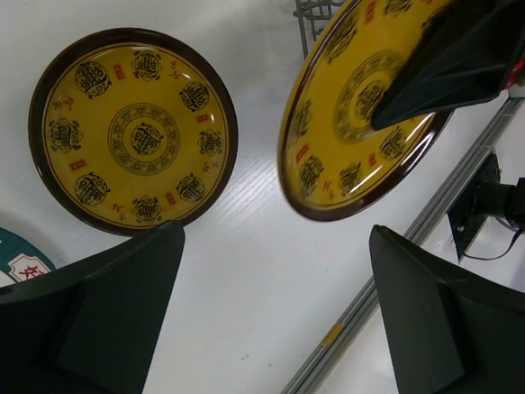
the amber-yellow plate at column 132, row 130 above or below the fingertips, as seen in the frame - Above
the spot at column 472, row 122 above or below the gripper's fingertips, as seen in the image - Above
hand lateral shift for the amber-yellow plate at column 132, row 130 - Left by 4.3 in
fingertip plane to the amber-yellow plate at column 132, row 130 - 4.6 in
